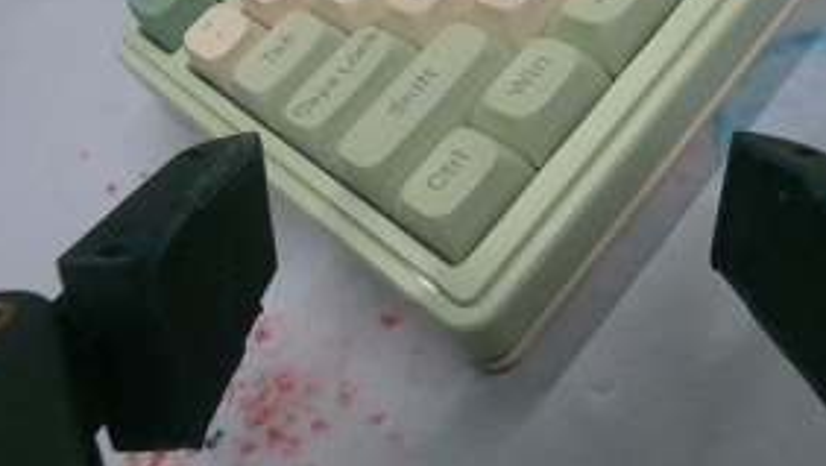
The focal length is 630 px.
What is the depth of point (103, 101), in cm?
21.4
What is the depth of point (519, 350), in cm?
12.0
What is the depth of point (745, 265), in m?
0.096
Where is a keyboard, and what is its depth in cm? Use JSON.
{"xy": [473, 30], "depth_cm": 12.6}
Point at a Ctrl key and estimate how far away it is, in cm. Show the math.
Position in the image: (464, 186)
Edges: (422, 238), (497, 144)
Span in pixels = √((497 − 422)² + (238 − 144)²) = 120 px
Physical span ≈ 2.1 cm
Depth = focal length × physical span ÷ span in pixels = 630 × 2.1 ÷ 120 = 11.0 cm
